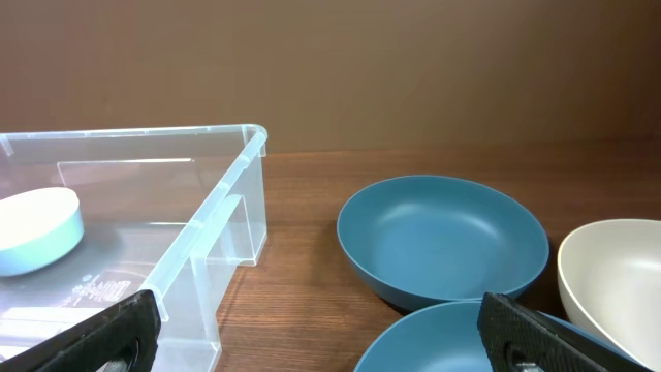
**Question:** the depth at the point at (314, 290), in cm? Round it.
**Answer:** 33

**Question:** distance camera the point at (657, 113)
In cm, please. Round it.
**Answer:** 56

**Question:** Kindly provide the distance between the point at (314, 290) and the point at (75, 195). In cm, please. Round it.
**Answer:** 31

